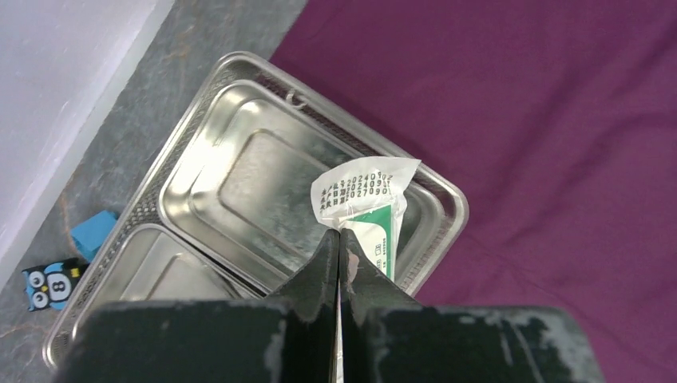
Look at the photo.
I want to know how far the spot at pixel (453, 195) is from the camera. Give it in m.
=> 0.285 metres
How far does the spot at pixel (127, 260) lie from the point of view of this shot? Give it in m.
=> 0.348 metres
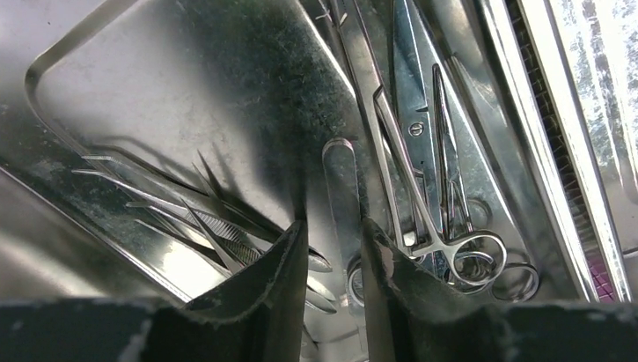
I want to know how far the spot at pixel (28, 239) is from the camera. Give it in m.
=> 0.149 metres
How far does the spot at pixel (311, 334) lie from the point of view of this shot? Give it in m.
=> 0.197 metres
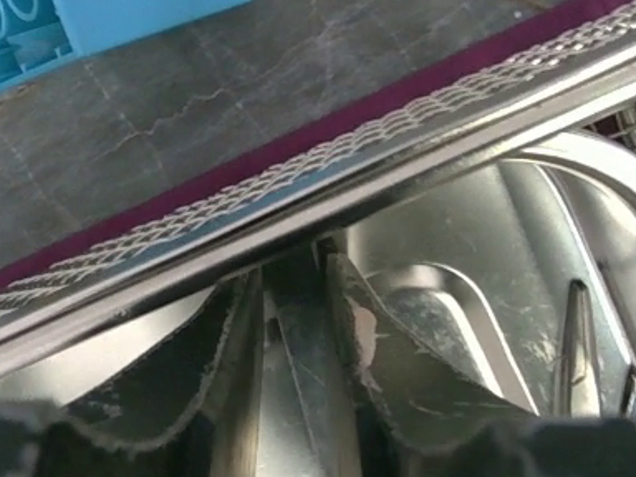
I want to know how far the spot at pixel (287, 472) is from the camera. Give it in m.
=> 0.175 metres
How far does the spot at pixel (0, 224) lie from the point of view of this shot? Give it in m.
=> 0.161 metres
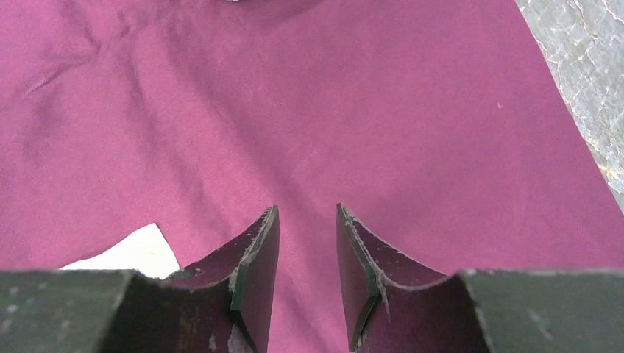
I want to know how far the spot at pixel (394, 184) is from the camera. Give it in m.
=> 0.269 metres
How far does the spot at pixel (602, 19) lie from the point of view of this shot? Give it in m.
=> 0.307 metres
